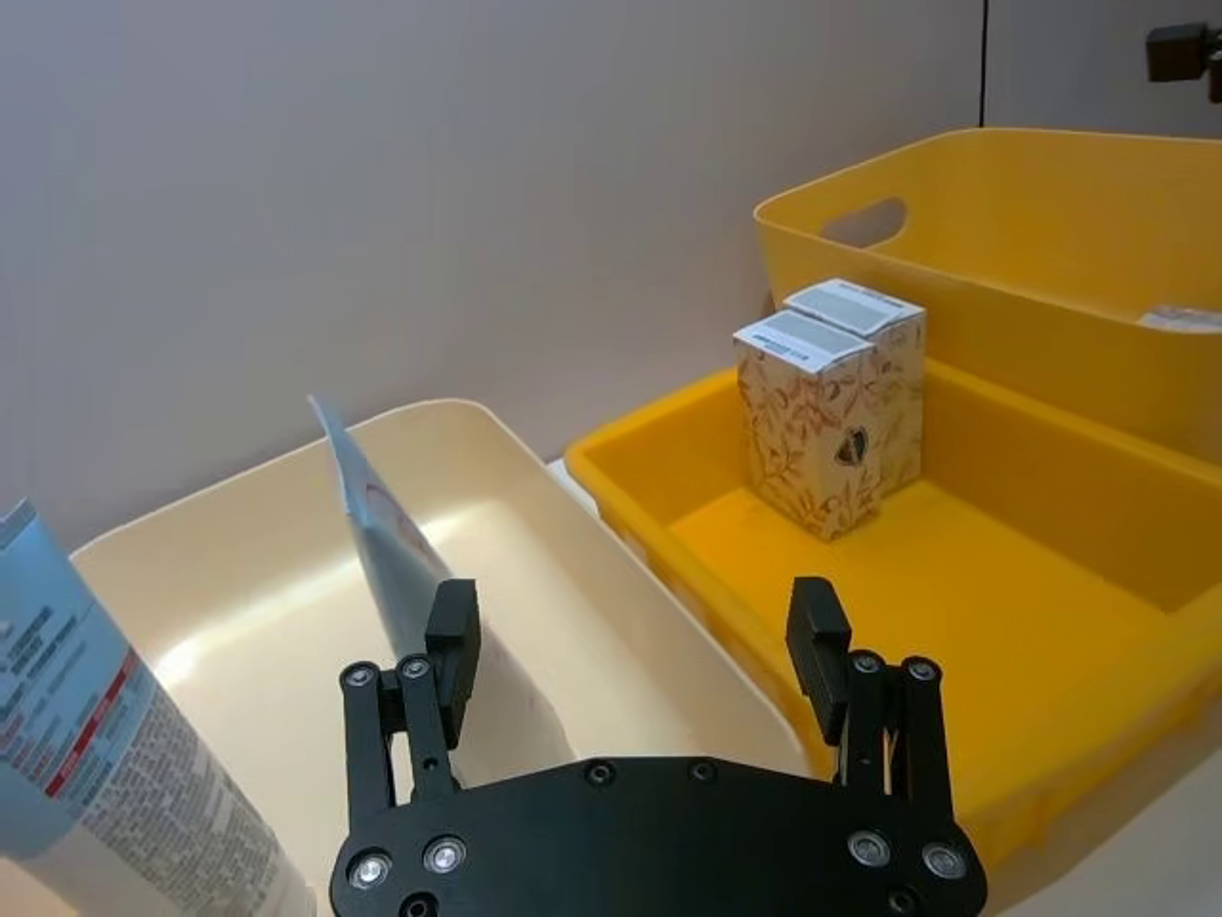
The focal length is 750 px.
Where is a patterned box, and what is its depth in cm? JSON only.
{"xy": [804, 371], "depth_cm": 32.7}
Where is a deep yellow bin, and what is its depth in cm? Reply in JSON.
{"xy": [1041, 239], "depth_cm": 51.0}
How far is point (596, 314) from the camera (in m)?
0.48
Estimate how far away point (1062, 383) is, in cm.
30.9
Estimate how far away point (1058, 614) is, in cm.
31.4
